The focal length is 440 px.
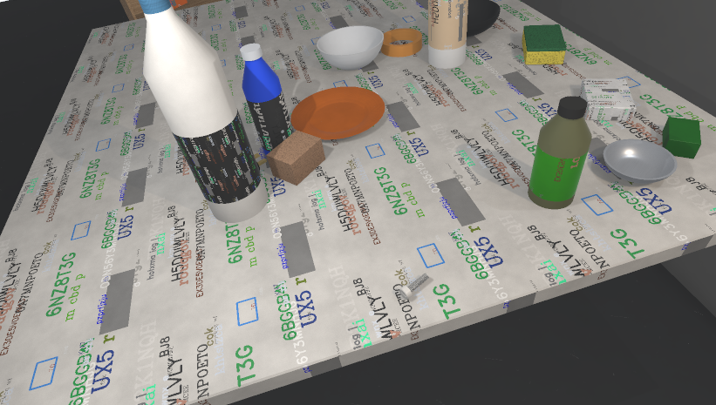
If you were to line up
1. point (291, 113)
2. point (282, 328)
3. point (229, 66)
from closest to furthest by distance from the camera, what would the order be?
point (282, 328)
point (291, 113)
point (229, 66)

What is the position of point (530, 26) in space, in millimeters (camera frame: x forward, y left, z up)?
(916, -359, 367)

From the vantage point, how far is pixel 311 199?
26.25 inches

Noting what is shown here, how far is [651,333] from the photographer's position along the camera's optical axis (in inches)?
43.24

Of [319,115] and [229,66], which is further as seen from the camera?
[229,66]

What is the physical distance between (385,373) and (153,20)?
0.94 m

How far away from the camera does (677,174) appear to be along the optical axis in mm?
613

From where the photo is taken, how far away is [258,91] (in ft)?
2.17

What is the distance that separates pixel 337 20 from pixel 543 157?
30.88 inches

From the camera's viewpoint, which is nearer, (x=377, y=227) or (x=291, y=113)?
(x=377, y=227)

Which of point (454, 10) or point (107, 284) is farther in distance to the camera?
point (454, 10)

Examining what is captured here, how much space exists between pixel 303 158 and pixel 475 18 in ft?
2.04

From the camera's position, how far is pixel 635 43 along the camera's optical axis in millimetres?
1113

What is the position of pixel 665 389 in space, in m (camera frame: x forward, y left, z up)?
(1.002, -0.697, -0.425)

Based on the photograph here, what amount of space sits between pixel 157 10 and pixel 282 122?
0.890ft

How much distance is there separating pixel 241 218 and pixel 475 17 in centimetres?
74.9

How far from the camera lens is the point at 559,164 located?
54.2cm

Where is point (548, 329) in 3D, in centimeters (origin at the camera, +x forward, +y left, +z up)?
(113.7, -49.1, -32.8)

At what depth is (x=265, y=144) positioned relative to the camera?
2.408 feet

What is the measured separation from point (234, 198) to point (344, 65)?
42.7 cm

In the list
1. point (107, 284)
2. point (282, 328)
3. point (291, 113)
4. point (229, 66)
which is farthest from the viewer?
point (229, 66)

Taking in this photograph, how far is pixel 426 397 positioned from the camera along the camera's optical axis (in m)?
1.05

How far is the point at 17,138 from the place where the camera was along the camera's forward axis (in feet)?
7.12
